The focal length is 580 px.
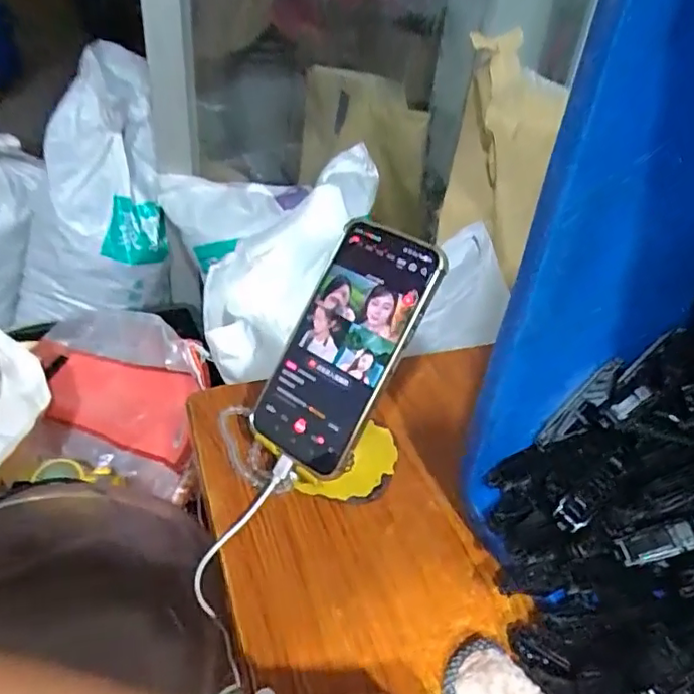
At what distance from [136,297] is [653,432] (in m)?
0.957

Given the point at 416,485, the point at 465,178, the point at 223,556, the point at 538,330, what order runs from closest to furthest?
the point at 538,330, the point at 223,556, the point at 416,485, the point at 465,178

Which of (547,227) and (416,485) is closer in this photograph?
(547,227)

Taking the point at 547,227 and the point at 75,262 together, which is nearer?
the point at 547,227

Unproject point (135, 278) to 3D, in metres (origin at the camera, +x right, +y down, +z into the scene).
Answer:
(-0.397, -0.129, 1.080)

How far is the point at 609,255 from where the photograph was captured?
32.6 cm

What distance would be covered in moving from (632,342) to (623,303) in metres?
0.051

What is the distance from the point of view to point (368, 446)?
1.489 ft

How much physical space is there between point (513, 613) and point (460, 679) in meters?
0.063

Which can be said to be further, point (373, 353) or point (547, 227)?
point (373, 353)

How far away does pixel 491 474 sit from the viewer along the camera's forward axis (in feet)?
1.295

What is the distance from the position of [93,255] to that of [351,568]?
881 millimetres

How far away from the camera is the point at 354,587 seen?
14.31 inches

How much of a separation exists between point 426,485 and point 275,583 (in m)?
0.138

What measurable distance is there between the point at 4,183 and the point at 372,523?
1.046 m

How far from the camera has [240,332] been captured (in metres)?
0.571

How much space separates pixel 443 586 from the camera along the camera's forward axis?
0.370 meters

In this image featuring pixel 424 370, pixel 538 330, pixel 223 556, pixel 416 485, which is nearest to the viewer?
pixel 538 330

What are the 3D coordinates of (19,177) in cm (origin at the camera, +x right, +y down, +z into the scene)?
(-64.3, -33.3, 113.0)

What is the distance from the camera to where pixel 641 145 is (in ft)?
0.929

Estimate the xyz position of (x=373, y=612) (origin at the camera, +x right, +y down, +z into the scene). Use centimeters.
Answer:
(1.6, 16.1, 35.0)

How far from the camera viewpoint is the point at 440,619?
35.1 cm

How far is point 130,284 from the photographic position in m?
1.075
